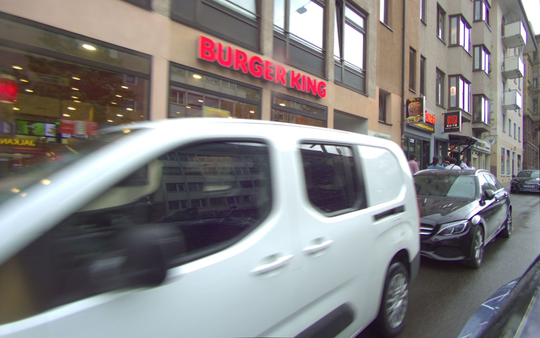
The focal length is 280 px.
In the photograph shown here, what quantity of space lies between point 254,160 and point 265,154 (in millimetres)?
71

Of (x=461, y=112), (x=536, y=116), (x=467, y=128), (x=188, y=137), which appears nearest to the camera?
(x=188, y=137)

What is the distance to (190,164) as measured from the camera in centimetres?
123

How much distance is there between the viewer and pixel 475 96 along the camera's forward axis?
18431 millimetres

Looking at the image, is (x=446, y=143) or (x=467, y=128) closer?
(x=446, y=143)

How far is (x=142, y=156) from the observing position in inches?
43.1

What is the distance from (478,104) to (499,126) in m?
5.77

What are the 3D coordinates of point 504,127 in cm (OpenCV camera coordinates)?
(2139, -334, 2510)

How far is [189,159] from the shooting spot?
122 cm

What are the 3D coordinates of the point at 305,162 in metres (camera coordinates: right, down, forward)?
(0.25, -0.02, 1.78)

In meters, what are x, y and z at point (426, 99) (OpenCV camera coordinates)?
(6.21, -2.48, 10.84)

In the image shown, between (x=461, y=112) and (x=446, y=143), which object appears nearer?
(x=461, y=112)

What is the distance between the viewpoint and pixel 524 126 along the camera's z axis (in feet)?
107

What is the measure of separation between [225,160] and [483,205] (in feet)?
16.5

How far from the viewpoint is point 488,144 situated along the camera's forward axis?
67.2ft

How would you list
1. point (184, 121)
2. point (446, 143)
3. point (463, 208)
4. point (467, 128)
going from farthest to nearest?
point (467, 128) > point (446, 143) > point (463, 208) > point (184, 121)

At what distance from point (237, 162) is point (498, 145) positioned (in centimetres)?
3011

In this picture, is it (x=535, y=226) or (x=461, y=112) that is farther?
(x=461, y=112)

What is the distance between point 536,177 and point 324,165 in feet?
69.0

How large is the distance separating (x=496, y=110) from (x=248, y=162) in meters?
30.4

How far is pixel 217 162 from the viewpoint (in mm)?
1357

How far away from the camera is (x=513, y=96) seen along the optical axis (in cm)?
2458

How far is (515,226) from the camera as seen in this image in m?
6.34
